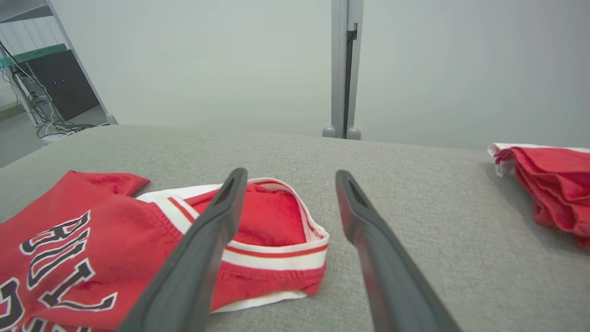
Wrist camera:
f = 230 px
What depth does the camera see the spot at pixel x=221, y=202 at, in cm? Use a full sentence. In camera coordinates, the spot at pixel x=221, y=202 has a depth of 8 centimetres.
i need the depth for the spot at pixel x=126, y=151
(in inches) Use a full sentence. The spot at pixel x=126, y=151 has a depth from the camera of 15 inches.
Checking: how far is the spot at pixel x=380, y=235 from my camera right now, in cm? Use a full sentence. The z-distance from the camera to the spot at pixel x=380, y=235 is 7 centimetres.
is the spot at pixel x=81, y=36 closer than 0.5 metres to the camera No.
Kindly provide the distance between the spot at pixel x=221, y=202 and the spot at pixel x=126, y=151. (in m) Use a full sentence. In the real scene, the spot at pixel x=221, y=202 and the spot at pixel x=126, y=151 are separated by 0.40 metres, point to point.
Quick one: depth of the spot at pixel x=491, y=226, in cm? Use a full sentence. Seen from the camera, the spot at pixel x=491, y=226 lies at a depth of 20 centimetres.
